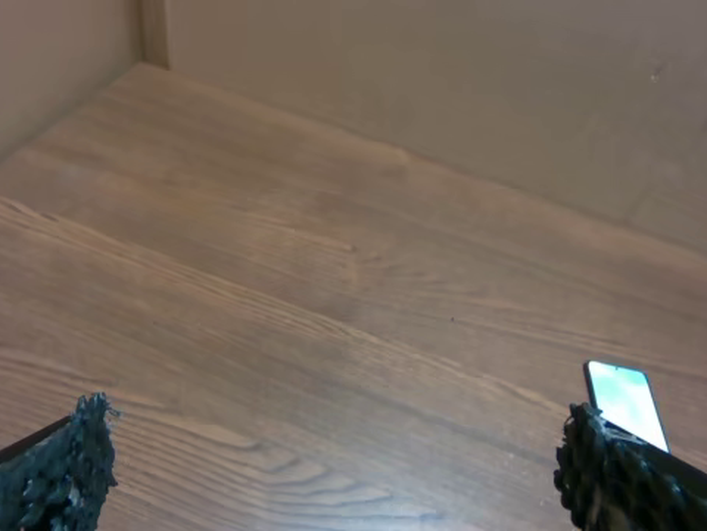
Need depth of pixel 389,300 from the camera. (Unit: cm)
approx. 58.7 centimeters
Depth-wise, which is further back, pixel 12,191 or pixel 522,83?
pixel 522,83
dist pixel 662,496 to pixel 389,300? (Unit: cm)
approx. 51.6 centimeters
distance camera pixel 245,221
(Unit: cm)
approx. 62.2 centimeters
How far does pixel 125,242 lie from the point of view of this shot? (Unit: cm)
approx. 56.2 centimeters
